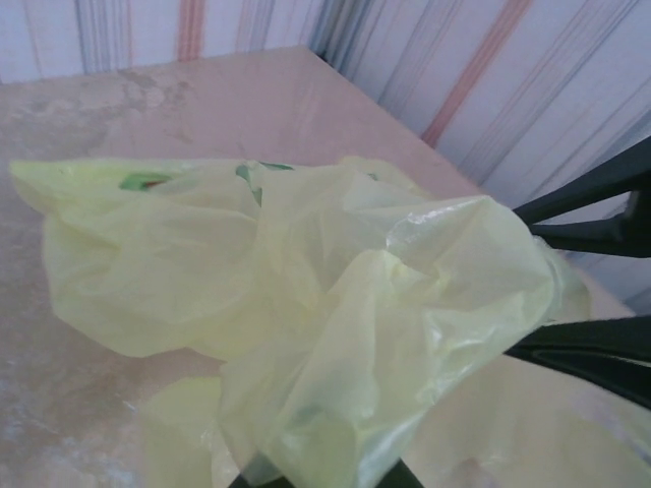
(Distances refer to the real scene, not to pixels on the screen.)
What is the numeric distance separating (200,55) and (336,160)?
0.253 m

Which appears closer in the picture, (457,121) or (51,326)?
(51,326)

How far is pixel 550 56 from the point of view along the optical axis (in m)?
0.536

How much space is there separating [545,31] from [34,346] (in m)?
0.666

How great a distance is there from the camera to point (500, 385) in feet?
1.277

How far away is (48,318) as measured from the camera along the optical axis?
11.17 inches

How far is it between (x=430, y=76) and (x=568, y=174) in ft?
0.859

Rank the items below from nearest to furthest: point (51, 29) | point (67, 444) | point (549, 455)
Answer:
point (67, 444) < point (549, 455) < point (51, 29)

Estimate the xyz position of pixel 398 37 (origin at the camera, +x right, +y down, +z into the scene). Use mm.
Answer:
(128, -340, 655)

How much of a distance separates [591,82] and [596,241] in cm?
44.7

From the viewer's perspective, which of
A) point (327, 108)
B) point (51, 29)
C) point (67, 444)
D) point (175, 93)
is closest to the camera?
point (67, 444)

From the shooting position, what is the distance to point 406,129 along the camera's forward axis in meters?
0.645

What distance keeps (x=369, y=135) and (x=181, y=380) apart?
1.433 feet

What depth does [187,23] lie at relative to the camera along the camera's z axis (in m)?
0.515

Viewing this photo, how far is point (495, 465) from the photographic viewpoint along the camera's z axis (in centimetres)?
33.6

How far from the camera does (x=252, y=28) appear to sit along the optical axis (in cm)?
60.2

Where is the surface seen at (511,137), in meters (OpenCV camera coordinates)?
(0.295, -0.161, 0.612)

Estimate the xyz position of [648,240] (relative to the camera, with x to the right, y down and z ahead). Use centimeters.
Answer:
(15.1, 0.0, 18.1)

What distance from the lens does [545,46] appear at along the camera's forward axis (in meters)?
0.535

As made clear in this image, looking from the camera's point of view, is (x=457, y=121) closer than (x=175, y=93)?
No

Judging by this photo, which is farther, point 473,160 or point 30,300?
point 473,160

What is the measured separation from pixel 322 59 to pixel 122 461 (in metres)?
0.701

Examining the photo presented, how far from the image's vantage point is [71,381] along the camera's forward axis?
264 millimetres
